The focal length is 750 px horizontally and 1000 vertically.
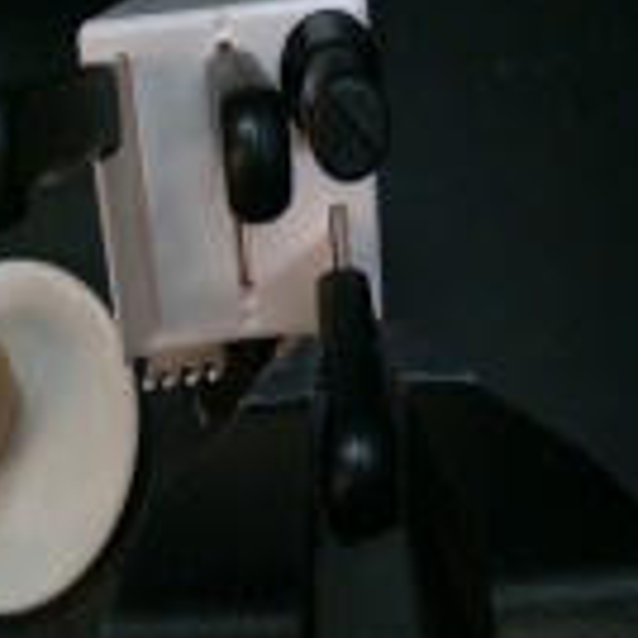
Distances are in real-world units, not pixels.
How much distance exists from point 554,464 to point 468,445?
11 mm

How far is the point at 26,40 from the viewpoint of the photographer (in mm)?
291

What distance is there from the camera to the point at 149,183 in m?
0.174

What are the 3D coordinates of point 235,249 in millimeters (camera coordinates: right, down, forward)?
(-20, -12, 179)

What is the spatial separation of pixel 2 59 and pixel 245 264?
0.168 meters

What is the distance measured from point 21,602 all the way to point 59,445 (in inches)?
1.65

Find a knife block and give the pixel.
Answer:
(221, 140)

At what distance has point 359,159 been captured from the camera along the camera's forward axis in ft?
0.458

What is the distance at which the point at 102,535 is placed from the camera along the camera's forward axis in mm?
263

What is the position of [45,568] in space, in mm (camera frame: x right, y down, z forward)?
(-95, 65, 262)

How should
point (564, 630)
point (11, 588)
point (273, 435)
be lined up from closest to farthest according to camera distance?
1. point (564, 630)
2. point (273, 435)
3. point (11, 588)

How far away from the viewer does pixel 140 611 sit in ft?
0.243

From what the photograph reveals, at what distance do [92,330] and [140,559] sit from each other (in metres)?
0.202

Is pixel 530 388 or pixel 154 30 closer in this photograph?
pixel 154 30

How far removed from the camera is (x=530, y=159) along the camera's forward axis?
28.6cm

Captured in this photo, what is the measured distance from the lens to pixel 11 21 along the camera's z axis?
29.3cm

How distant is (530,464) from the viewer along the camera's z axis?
3.63 inches

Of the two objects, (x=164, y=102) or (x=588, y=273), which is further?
(x=588, y=273)
